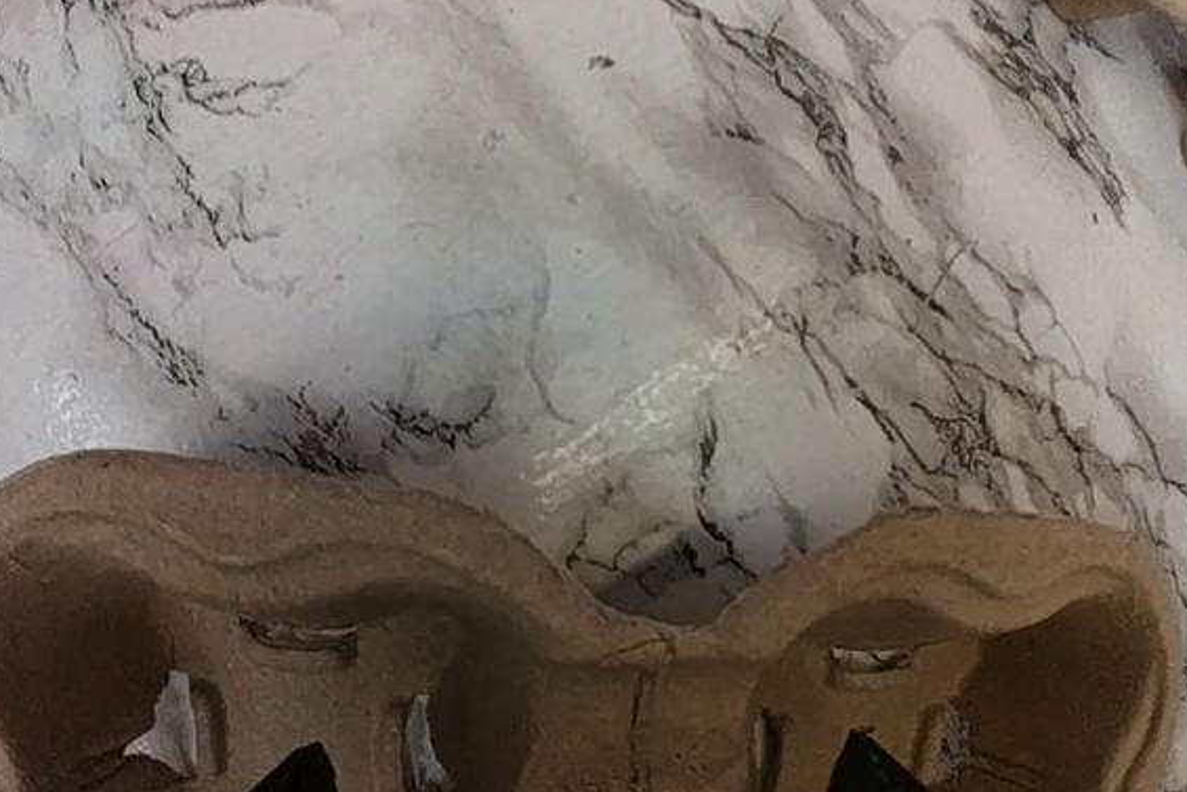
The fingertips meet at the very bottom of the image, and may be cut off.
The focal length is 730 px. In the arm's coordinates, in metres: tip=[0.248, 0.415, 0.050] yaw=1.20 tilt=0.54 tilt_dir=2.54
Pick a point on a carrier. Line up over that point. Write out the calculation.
Carrier: pixel (616, 662)
Going straight down, the gripper lands at: (585, 789)
Offset right in the picture ~ 0.003 m
Offset up in the picture ~ 0.020 m
Picture right, in the arm's axes = (cos(yaw), sin(yaw)) = (cos(1.20), sin(1.20)) = (0.362, 0.932)
Picture up, in the arm's axes = (-sin(yaw), cos(yaw)) = (-0.932, 0.362)
Move = offset right * picture right + offset up * picture up = 0.003 * (0.362, 0.932) + 0.020 * (-0.932, 0.362) = (-0.018, 0.010) m
Goal = tip + move = (0.248, 0.415) + (-0.018, 0.010) = (0.230, 0.425) m
Length of the move = sqrt((-0.018)**2 + 0.010**2) = 0.021 m
Lined up already (within 0.02 m)? 0.021 >= 0.02, so no
